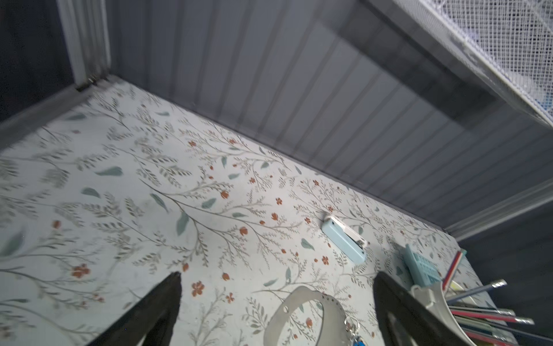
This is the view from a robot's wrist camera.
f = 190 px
How wide must the gripper open to fit around the pale blue stapler?
A: 51 mm
B: 30 mm
C: 86 mm
D: 17 mm

A

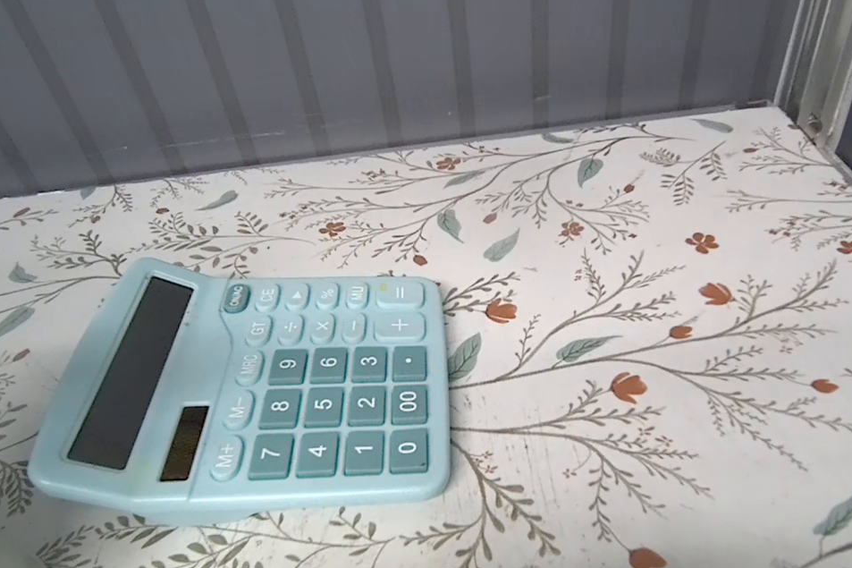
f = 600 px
How wide must the gripper open to fit around the pale blue calculator?
A: 264 mm
B: 474 mm
C: 148 mm
D: 848 mm

C

